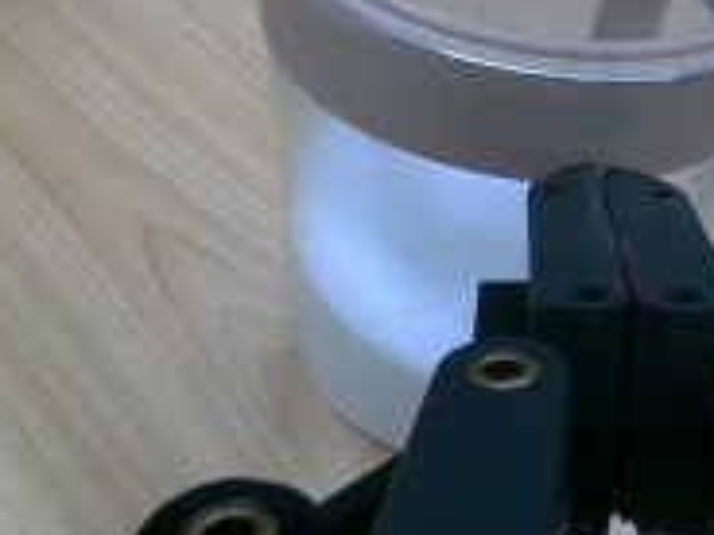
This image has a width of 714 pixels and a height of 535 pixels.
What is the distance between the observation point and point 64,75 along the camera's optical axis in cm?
24.0

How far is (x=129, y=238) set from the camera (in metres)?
0.201

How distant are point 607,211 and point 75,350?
12.2cm

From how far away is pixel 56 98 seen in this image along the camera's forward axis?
23.3cm

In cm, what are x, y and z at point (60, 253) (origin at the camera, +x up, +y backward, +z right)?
(0.4, -19.8, -6.2)

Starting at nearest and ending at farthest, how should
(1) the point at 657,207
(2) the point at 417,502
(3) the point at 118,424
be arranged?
1. (2) the point at 417,502
2. (1) the point at 657,207
3. (3) the point at 118,424

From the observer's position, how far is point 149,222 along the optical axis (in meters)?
0.204

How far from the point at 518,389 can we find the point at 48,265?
148 millimetres

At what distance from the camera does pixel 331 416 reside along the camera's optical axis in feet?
0.555

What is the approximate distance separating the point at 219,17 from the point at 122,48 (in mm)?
30

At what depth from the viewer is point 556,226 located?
0.296 feet

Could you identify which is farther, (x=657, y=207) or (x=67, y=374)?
(x=67, y=374)

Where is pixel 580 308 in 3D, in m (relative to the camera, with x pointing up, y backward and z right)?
(-0.004, -0.076, 0.021)

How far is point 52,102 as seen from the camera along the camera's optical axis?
0.233 meters

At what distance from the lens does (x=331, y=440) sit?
0.166m

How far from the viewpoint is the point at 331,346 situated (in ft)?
0.540

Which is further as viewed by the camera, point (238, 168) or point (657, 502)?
point (238, 168)

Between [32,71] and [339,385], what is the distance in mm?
133

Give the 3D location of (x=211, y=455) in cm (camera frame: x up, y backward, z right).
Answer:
(-3.4, -16.5, -2.5)

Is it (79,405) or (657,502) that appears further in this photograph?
(79,405)

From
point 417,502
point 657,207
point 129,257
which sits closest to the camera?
point 417,502

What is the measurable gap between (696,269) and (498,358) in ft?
0.075
